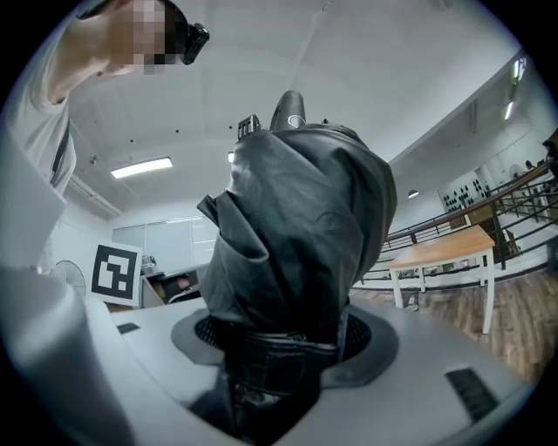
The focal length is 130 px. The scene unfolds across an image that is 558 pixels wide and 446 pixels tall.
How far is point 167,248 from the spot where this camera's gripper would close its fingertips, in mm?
3486

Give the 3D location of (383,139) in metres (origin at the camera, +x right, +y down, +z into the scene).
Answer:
(1.829, -1.478, 1.741)

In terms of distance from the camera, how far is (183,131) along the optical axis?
6.293ft

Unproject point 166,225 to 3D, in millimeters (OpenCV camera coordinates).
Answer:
(-2679, 48, 2568)

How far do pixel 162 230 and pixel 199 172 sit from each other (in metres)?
1.616

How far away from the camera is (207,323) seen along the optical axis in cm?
6.1

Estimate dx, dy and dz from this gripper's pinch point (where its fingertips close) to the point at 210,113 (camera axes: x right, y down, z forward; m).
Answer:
(-1.246, -2.039, 1.705)

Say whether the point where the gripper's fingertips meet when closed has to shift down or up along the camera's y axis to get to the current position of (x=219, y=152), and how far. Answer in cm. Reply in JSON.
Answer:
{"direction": "up", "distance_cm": 160.1}

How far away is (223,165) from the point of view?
109.81 inches

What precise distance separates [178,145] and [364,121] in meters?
3.761

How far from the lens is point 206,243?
9.163ft

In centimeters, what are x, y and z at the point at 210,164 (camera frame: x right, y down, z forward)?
(-157.1, -134.1, 264.4)

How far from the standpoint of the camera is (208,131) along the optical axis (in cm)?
211.9

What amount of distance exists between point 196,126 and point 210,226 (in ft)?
7.102

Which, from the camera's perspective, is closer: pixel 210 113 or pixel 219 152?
pixel 210 113

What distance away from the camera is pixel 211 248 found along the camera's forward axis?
9.178 feet

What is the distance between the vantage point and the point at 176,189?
8.613 feet

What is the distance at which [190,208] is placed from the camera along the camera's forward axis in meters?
2.883

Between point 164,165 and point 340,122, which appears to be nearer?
point 164,165

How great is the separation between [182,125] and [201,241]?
8.107ft

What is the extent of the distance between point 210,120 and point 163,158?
3.640ft

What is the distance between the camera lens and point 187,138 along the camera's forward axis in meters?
2.067

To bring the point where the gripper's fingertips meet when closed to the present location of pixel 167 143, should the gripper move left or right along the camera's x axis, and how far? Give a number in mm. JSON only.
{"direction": "left", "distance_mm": 2275}

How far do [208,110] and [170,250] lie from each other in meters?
2.982
